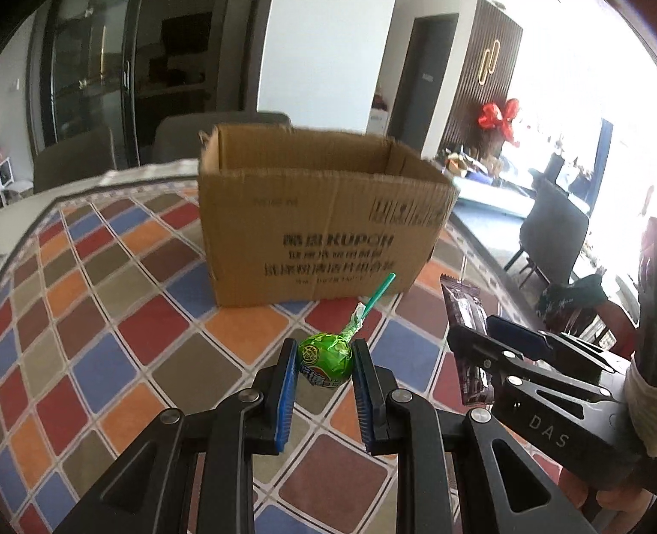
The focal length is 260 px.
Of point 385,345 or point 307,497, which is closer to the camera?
point 307,497

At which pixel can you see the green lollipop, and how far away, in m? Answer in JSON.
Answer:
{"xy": [325, 360], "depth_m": 0.105}

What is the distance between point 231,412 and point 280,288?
0.19m

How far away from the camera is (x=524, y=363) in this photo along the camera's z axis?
99 millimetres

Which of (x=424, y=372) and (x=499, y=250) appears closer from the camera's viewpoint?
(x=424, y=372)

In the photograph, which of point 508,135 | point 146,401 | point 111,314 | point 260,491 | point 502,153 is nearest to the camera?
point 260,491

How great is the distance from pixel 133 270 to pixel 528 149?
362.6 centimetres

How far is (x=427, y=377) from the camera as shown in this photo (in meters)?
0.24

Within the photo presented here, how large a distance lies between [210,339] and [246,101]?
1251mm

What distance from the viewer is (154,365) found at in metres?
0.19

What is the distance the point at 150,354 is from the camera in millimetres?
201

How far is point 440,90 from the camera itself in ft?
6.93

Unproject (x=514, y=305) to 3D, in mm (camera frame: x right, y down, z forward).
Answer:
(299, 58, 343)

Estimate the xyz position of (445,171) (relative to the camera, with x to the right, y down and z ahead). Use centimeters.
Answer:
(104.8, -86.9, 210.3)

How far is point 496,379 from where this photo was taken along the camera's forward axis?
0.327 feet

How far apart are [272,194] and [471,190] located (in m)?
2.50

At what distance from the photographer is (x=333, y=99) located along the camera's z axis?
117.0 centimetres

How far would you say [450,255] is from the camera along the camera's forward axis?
0.41m

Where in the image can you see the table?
(91, 289)
